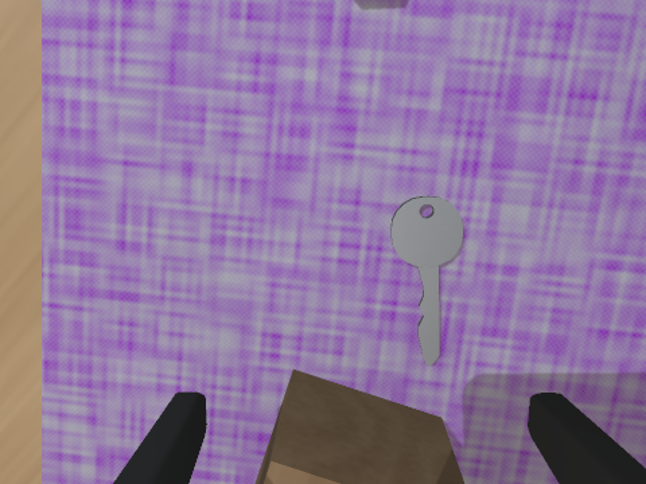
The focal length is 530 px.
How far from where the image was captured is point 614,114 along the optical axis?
0.141 m

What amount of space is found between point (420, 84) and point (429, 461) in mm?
98

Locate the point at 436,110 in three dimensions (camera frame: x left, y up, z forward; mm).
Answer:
(-31, 36, 143)

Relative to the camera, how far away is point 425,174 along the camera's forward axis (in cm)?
14.6

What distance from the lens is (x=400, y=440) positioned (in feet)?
0.454

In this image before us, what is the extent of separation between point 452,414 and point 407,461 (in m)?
0.035

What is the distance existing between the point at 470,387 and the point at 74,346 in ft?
0.396

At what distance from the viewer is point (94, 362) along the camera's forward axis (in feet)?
0.529

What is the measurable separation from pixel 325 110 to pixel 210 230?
0.155 ft

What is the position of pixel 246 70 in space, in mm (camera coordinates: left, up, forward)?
(21, 47, 143)

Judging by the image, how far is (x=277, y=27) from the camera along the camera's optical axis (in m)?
0.141

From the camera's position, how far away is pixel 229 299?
0.510 feet

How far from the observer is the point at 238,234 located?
0.152 metres

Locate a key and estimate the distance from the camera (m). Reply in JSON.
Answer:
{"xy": [427, 254], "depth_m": 0.147}

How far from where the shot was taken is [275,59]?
0.143m
